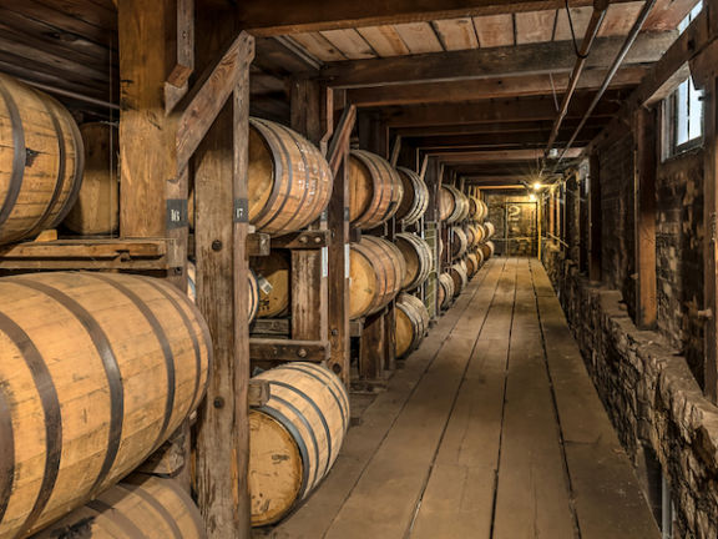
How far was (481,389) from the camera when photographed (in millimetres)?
5965

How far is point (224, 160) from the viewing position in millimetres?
2842

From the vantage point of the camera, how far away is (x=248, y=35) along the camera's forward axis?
2.98 meters

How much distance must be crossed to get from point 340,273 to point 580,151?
7.12m

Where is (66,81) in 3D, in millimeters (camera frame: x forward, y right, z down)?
(4465, -2214, -1421)

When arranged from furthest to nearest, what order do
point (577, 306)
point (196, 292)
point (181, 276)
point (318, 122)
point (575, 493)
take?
point (577, 306)
point (318, 122)
point (575, 493)
point (196, 292)
point (181, 276)

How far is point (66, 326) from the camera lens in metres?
1.56

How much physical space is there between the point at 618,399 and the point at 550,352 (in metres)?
2.82

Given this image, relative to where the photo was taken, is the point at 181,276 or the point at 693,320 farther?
the point at 693,320

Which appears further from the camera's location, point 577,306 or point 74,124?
point 577,306

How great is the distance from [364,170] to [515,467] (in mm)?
2781

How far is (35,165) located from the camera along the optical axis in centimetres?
180

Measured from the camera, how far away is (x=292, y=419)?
3.13 metres

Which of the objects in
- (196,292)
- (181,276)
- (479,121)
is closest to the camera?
(181,276)

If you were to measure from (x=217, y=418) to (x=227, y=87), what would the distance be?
1602 millimetres

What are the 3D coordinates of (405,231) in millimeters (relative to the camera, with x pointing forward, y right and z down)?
(7965, 631, -514)

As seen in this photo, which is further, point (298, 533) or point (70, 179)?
point (298, 533)

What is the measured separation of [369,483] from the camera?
381cm

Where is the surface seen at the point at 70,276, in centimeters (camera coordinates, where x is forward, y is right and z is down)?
(186, -91, 2)

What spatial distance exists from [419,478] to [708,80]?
286 cm

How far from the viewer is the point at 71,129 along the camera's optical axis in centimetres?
200

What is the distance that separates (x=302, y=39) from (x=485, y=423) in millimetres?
3343

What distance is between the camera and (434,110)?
22.4ft
